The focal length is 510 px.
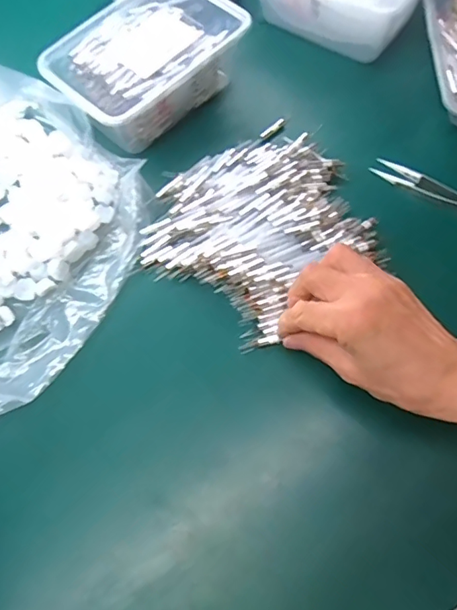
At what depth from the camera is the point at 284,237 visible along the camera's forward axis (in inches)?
15.84

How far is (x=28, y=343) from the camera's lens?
400 mm

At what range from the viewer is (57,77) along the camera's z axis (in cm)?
45.0

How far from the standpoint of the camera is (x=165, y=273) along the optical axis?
417mm

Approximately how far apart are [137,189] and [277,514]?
0.283 meters

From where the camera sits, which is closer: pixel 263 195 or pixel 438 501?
pixel 438 501

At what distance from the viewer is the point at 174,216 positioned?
0.435 metres

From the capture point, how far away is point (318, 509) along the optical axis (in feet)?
1.131

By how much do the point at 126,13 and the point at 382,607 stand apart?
538 mm

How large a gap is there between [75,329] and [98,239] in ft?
0.275

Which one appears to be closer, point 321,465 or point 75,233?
point 321,465

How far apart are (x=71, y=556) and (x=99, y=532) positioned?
2.2cm

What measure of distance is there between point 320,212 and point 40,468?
28.4 centimetres

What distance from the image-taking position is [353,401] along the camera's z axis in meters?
0.362

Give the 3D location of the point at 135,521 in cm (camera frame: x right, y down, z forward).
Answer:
(-6.3, 14.7, 33.9)

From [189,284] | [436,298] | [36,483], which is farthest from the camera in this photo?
[436,298]

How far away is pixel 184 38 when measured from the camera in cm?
46.6

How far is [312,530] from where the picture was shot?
13.36 inches

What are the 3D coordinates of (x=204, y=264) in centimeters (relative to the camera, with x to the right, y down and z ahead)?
(-2.0, -3.3, 40.9)

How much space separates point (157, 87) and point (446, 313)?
0.350m

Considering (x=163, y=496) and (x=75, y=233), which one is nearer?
(x=163, y=496)

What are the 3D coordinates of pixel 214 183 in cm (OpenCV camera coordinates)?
(-1.2, -10.4, 43.9)

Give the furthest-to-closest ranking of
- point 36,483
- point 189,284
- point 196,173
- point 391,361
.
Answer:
point 196,173
point 189,284
point 36,483
point 391,361
